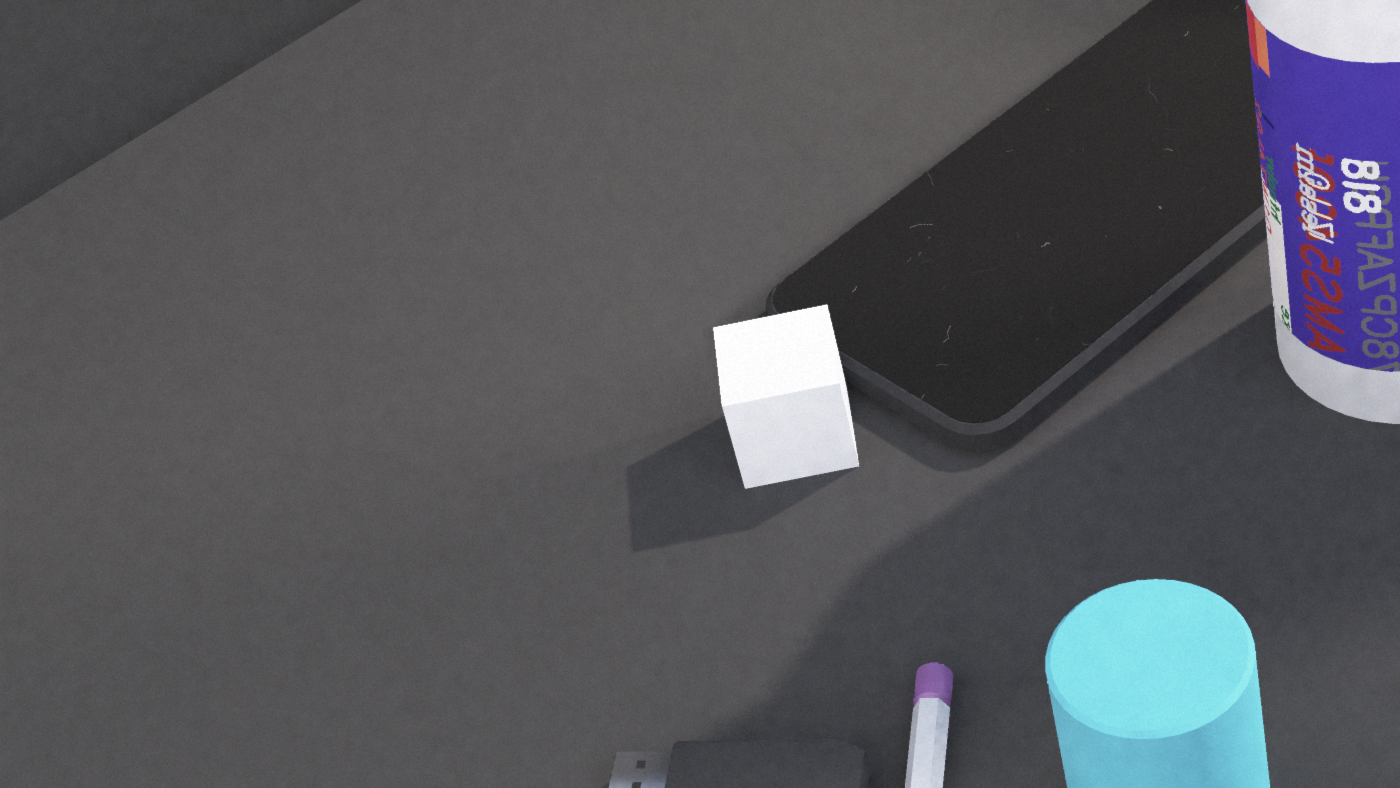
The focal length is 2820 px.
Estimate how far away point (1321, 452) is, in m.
0.578
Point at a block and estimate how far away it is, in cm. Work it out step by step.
Position in the image: (785, 397)
Endpoints: (768, 317), (800, 477)
Apparent span = √((800 - 768)² + (477 - 317)²) = 163 px
Physical span ≈ 3.5 cm
Distance = focal length × physical span / apparent span = 2820 × 3.5 / 163 = 60.6 cm
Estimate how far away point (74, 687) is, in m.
0.603
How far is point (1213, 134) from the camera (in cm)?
64.4
